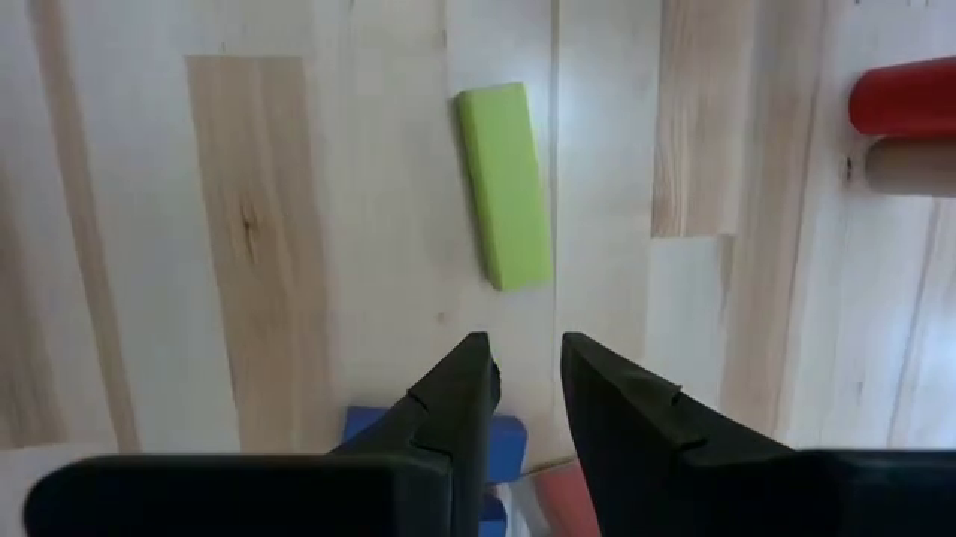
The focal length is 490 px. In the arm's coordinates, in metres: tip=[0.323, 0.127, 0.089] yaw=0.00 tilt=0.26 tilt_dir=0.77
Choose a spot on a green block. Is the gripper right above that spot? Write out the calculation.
Green block: at (493, 106)
Spot straight below the gripper: (470, 273)
Offset right in the image ≈ 0.007 m
Offset up in the image ≈ 0.064 m
Image right, in the arm's axes = (cos(yaw), sin(yaw)) = (cos(0.00), sin(0.00)) = (1.000, 0.000)
Image up, in the arm's axes = (-sin(yaw), cos(yaw)) = (0.000, 1.000)
Move = offset right × image right + offset up × image up = 0.007 × (1.000, 0.000) + 0.064 × (0.000, 1.000) = (0.007, 0.064) m
New position = tip + move = (0.323, 0.127) + (0.007, 0.064) = (0.330, 0.191) m
Distance to move = √(0.007² + 0.064²) = 0.064 m
Lined up (within 0.02 m)? 0.064 ≥ 0.02, so no
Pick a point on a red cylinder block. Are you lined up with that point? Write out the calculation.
Red cylinder block: at (904, 94)
Spot straight below the gripper: (470, 273)
Offset right in the image ≈ 0.178 m
Offset up in the image ≈ 0.073 m
Image right, in the arm's axes = (cos(yaw), sin(yaw)) = (cos(0.00), sin(0.00)) = (1.000, 0.000)
Image up, in the arm's axes = (-sin(yaw), cos(yaw)) = (0.000, 1.000)
Move = offset right × image right + offset up × image up = 0.178 × (1.000, 0.000) + 0.073 × (0.000, 1.000) = (0.178, 0.073) m
New position = tip + move = (0.323, 0.127) + (0.178, 0.073) = (0.501, 0.200) m
Distance to move = √(0.178² + 0.073²) = 0.192 m
Lined up (within 0.02 m)? 0.192 ≥ 0.02, so no
